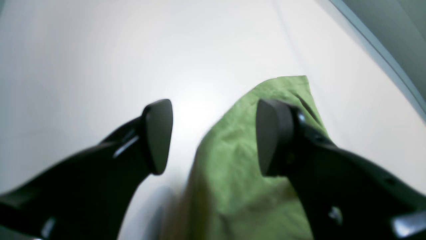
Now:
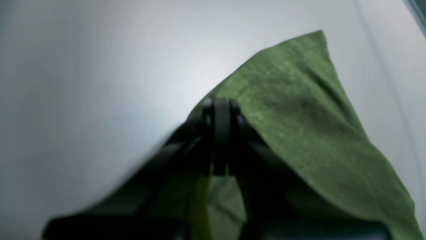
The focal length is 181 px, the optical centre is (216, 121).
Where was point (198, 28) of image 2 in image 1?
[171, 75]
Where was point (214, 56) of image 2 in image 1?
[184, 95]
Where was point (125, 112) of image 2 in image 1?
hidden
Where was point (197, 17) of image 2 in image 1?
[170, 67]
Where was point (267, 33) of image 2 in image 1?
[226, 75]
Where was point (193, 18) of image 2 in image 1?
[168, 68]
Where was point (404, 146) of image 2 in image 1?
hidden
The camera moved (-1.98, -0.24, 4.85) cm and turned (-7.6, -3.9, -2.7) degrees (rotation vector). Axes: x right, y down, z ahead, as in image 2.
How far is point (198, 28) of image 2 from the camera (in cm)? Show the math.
Match in image 1: (171, 75)
Lens distortion: small
Without the rotation = (171, 75) rotated by (7.6, 3.9, 2.7) degrees = (185, 47)
Parallax in y = 47 − 28 = 19 px
Pixels from centre = 47 − 121 = -74 px
Depth = (focal length × move down − pixels from centre × move ahead) ÷ parallax = (181 × (-0.24) − (-74) × 4.85) ÷ 19 = (-43.44 − (-358.9)) ÷ 19 = 315.46 ÷ 19 = 16.6 cm
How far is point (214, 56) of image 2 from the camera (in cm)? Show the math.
Match in image 1: (184, 95)
Lens distortion: small
Without the rotation = (184, 95) rotated by (7.6, 3.9, 2.7) degrees = (198, 69)
Parallax in x = 198 − 214 = -16 px
Pixels from centre = 198 − 216 = -18 px
Depth = (focal length × move right − pixels from centre × move ahead) ÷ parallax = (181 × (-1.98) − (-18) × 4.85) ÷ (-16) = (-358.38 − (-87.3)) ÷ (-16) = -271.08 ÷ (-16) = 16.9 cm
